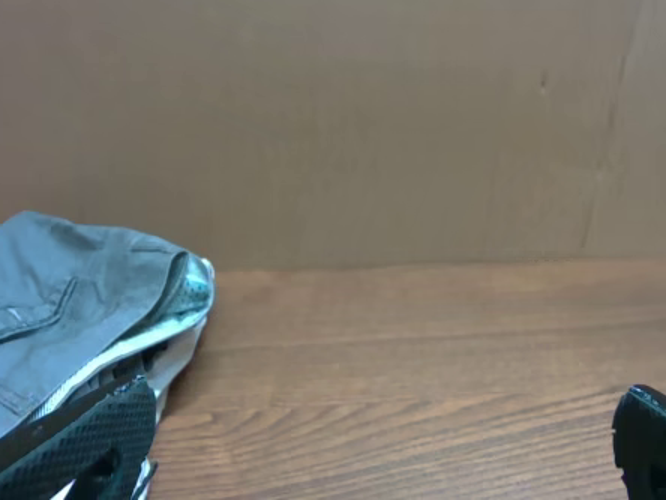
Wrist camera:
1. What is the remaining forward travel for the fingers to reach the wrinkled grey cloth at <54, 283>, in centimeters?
28.3 cm along the approach axis.
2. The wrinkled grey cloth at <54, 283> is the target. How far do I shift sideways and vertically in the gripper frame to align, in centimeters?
The gripper should go 28.9 cm left and 15.1 cm down.
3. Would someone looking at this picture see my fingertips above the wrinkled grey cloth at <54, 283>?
No.
